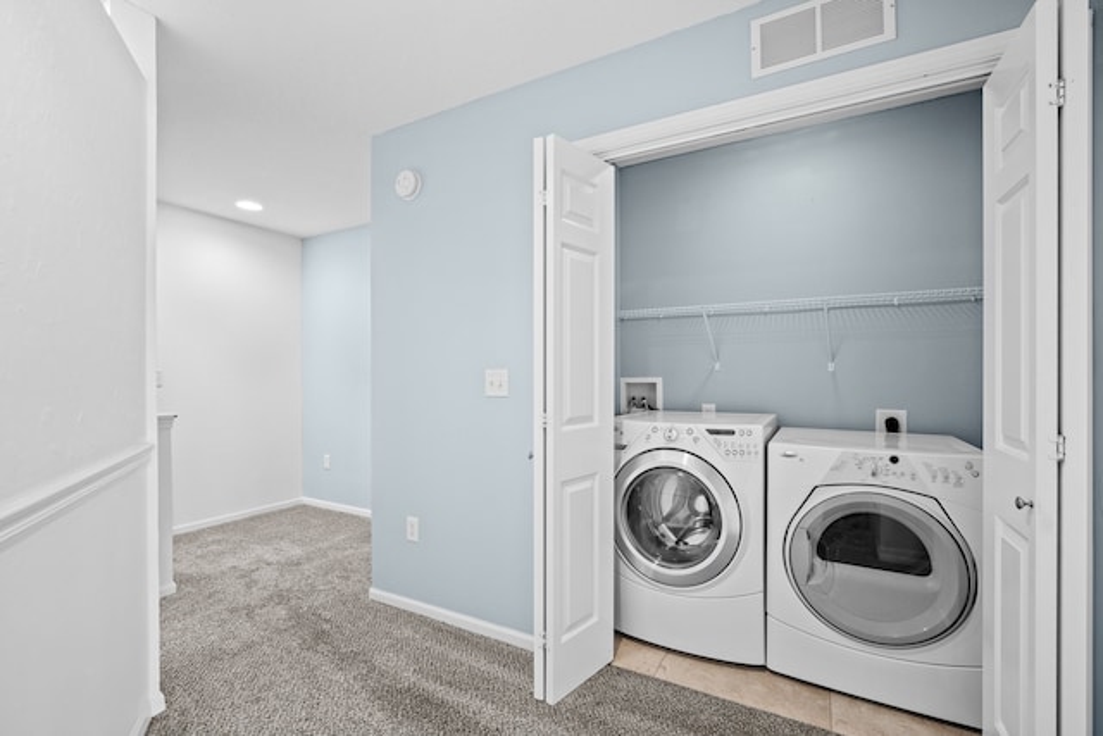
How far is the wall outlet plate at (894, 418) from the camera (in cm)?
257.8
